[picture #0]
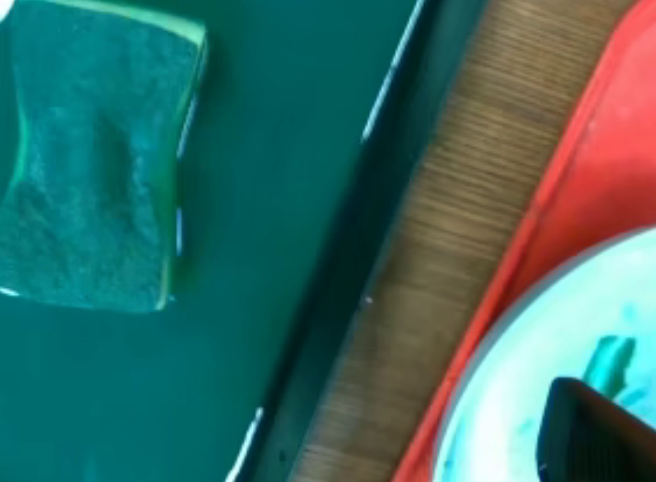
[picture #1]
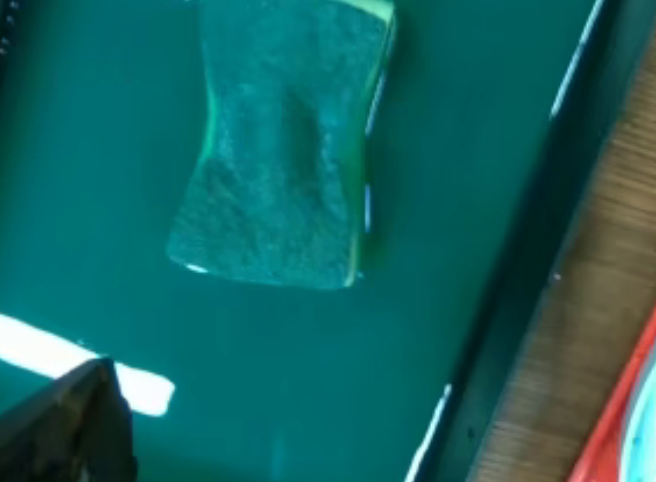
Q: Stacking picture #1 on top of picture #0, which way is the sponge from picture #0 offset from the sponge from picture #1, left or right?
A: left
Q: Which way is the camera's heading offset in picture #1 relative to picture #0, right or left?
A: left
